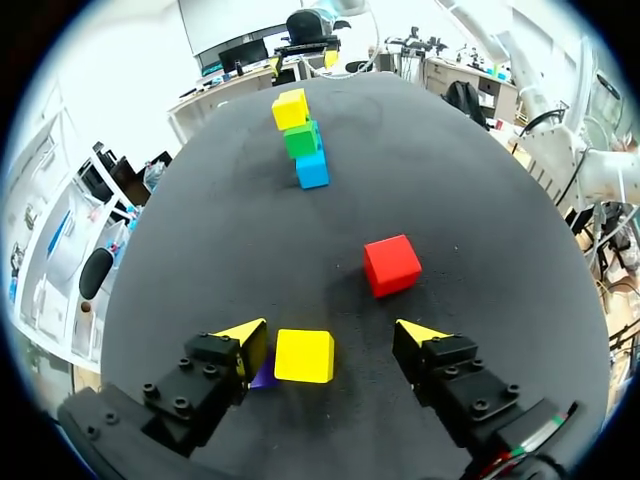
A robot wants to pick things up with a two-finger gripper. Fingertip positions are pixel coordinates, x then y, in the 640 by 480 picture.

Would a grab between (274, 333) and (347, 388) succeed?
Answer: Yes

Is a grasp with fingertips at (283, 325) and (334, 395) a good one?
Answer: Yes

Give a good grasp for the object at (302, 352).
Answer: [[301, 324], [316, 393]]

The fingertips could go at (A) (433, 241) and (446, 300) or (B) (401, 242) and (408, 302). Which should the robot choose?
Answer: B

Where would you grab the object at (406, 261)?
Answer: [[339, 262], [438, 281]]

